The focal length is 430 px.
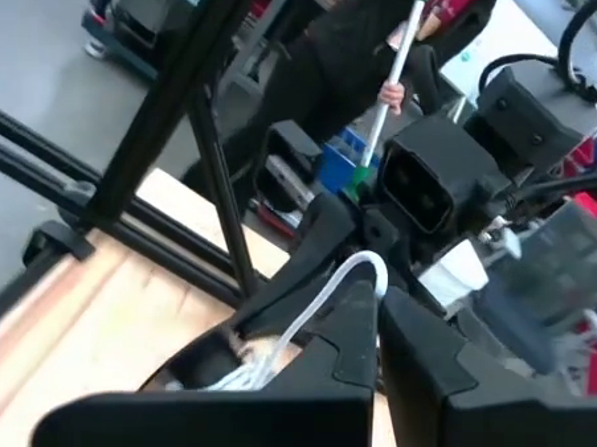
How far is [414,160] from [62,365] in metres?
0.388

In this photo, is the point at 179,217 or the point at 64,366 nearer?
the point at 64,366

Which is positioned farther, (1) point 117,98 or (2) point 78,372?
(1) point 117,98

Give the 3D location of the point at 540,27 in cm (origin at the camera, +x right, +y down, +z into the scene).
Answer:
(229.1, -186.2, 385.2)

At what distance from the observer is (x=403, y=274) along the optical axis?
222mm

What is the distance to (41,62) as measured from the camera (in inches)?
75.83

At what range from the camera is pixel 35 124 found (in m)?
1.662

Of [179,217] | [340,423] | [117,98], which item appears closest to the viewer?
[340,423]

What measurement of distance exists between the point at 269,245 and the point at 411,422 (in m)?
0.681

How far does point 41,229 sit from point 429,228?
0.449 m

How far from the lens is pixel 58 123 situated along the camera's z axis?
174.2 cm

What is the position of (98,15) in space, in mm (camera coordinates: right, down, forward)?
(-961, -1010, 2165)

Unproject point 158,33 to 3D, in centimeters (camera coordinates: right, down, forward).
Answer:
(-70.6, -96.4, 224.5)

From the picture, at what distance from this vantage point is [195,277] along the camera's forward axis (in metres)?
0.580

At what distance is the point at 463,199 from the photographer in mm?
196

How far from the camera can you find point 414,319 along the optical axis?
0.268 feet

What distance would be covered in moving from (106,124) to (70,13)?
887 millimetres

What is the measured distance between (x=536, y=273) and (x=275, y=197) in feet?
7.561

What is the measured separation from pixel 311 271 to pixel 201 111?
310 mm

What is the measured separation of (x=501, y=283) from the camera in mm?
2188

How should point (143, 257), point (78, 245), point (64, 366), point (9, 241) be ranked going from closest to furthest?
point (64, 366)
point (78, 245)
point (143, 257)
point (9, 241)

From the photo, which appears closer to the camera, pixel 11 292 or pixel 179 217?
pixel 11 292

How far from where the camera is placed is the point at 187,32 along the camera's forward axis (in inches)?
16.57
